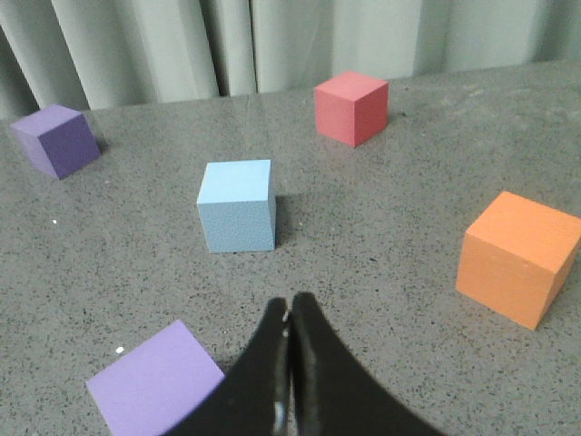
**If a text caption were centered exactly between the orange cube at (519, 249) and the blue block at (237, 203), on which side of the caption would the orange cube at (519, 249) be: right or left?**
Right.

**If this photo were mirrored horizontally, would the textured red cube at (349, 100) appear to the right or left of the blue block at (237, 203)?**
Left.

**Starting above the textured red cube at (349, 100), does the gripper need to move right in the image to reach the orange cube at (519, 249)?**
Yes.

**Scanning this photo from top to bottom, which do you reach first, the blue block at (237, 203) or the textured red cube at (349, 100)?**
The textured red cube.

